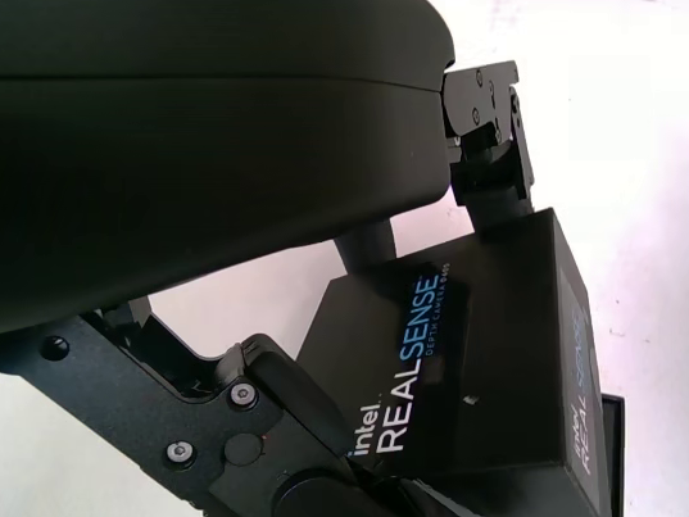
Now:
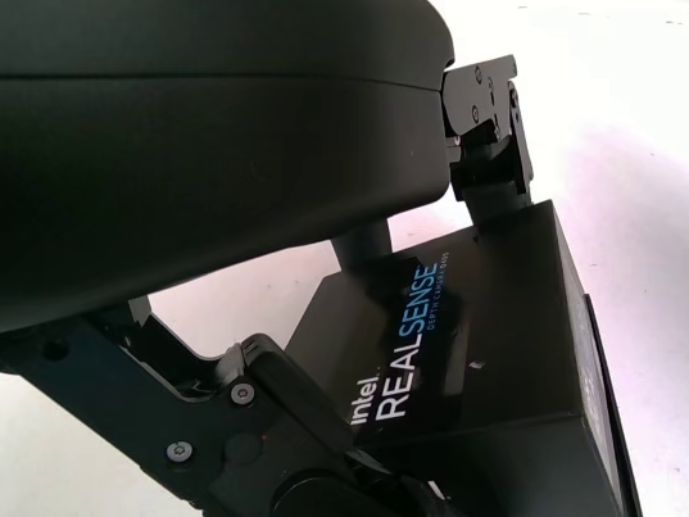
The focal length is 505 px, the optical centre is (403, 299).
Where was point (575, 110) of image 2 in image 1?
[685, 185]
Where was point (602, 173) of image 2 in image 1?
out of view
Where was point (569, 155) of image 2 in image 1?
[663, 237]
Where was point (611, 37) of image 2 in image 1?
out of view
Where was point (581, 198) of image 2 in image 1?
[663, 289]
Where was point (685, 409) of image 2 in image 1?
out of view
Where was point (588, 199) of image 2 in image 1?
[669, 292]
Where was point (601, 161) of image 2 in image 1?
out of view
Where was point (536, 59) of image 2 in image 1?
[661, 112]
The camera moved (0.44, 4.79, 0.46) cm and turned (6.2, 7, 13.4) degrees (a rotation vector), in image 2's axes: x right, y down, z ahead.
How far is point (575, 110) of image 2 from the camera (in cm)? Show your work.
Match in image 1: (685, 185)
Lens distortion: small
Corrected for the turn = (685, 185) rotated by (-6.2, -7, -13.4) degrees = (579, 195)
Parallax in y = 195 − 110 = 85 px
Pixels from centre = 195 − 299 = -104 px
Depth = (focal length × move down − pixels from centre × move ahead) / parallax = (505 × 4.79 − (-104) × 0.46) / 85 = (2418.95 − (-47.84)) / 85 = 2466.79 / 85 = 29.0 cm
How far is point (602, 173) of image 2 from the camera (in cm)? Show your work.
Match in image 1: out of view, so can't triangulate
Estimated depth ≈ 26.3 cm
